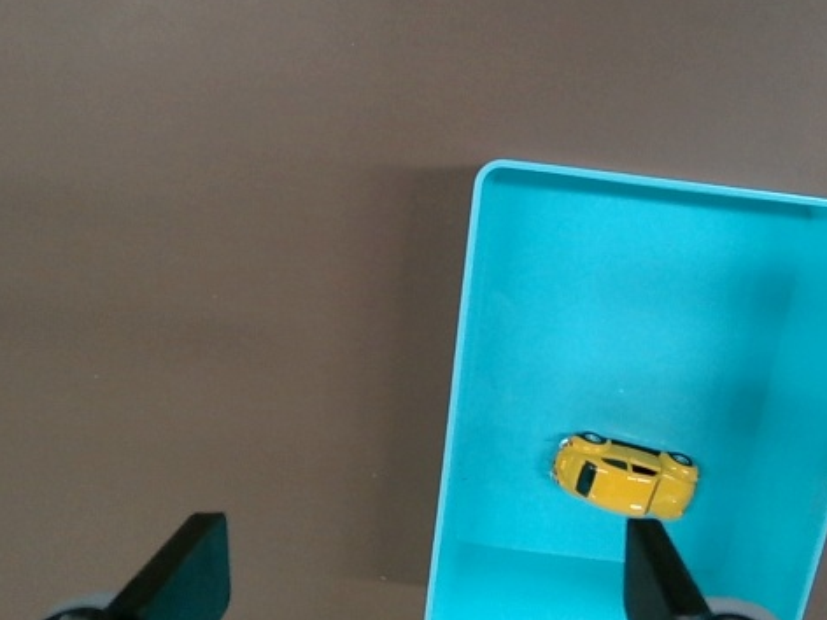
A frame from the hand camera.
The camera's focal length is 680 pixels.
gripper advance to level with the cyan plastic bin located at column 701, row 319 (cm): 32.5
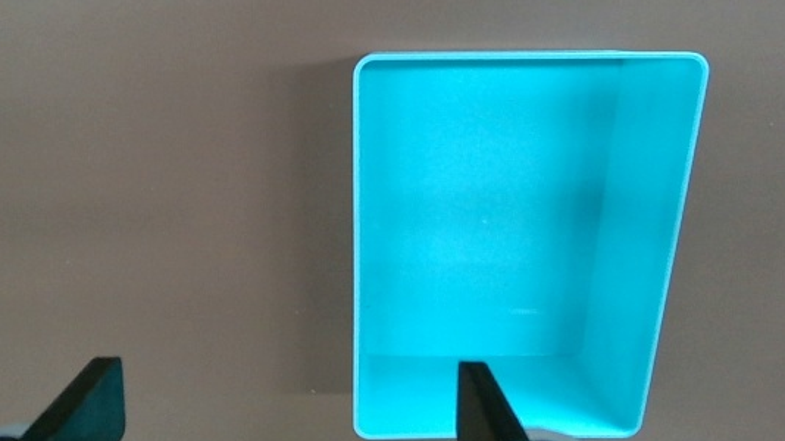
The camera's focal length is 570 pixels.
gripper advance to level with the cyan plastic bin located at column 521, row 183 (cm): 35.3
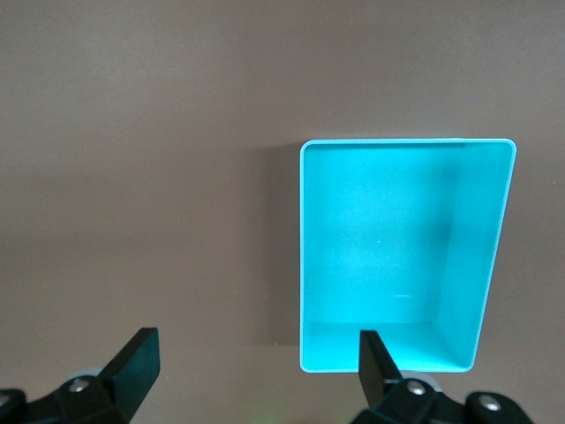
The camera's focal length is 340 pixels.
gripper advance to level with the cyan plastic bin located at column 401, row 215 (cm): 34.9
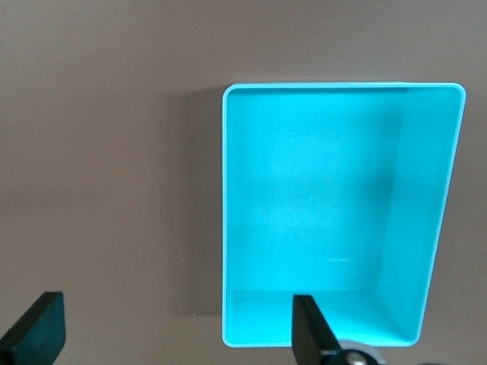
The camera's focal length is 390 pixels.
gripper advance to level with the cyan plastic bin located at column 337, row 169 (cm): 35.2
